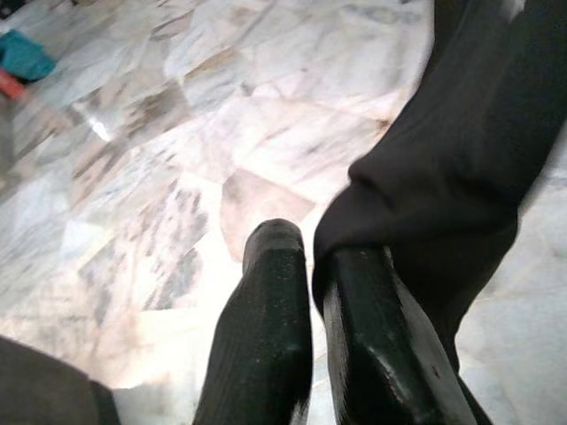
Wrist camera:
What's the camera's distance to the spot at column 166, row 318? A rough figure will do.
93 centimetres

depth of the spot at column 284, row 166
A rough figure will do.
105 centimetres

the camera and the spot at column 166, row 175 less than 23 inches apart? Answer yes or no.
No

